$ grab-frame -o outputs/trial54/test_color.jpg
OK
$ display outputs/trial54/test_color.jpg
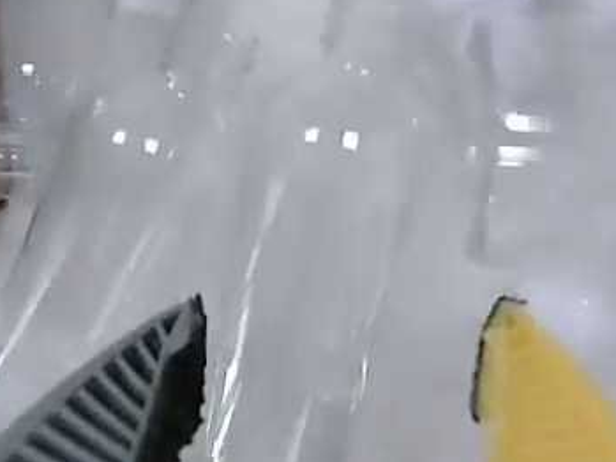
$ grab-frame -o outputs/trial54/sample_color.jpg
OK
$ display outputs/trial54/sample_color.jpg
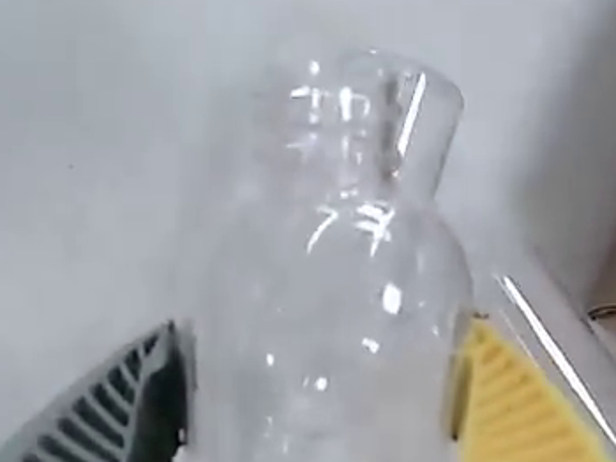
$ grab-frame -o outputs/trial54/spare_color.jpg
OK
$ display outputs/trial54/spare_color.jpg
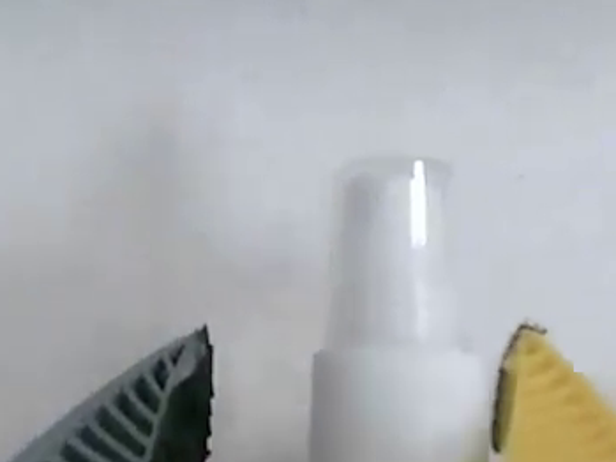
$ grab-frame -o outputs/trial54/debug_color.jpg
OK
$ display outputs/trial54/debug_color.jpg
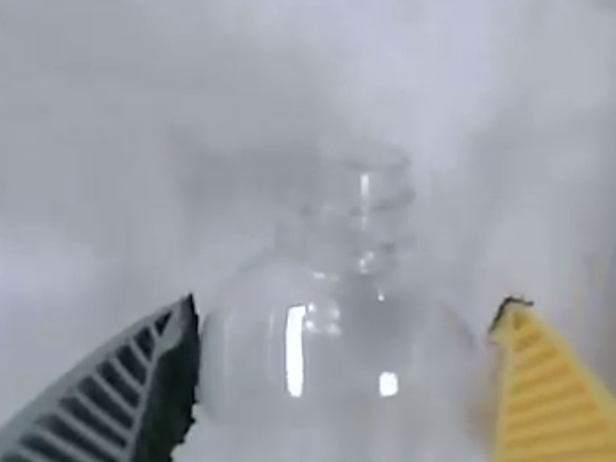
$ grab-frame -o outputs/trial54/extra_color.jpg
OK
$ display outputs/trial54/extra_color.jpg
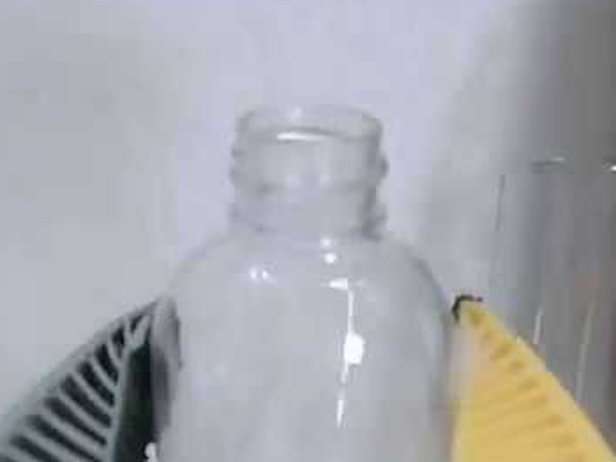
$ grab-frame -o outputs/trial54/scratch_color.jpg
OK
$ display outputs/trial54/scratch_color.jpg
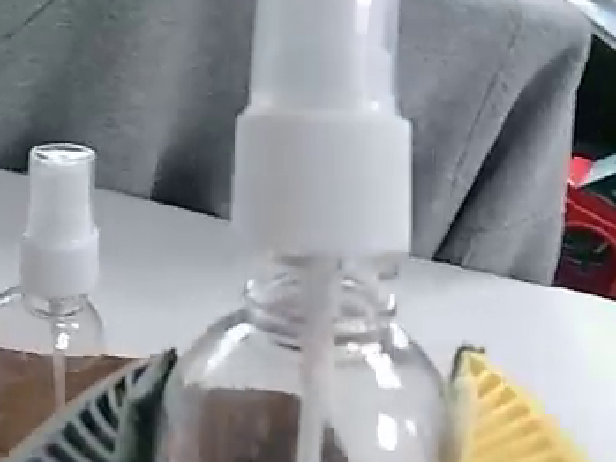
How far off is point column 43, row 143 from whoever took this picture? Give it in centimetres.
48.3

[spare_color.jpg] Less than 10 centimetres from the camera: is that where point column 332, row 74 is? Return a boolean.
false

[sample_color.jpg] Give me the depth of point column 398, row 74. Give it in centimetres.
22.7

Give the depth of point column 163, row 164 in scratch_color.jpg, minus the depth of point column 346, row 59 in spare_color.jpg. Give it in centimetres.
31.5

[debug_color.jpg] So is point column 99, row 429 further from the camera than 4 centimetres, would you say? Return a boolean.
true

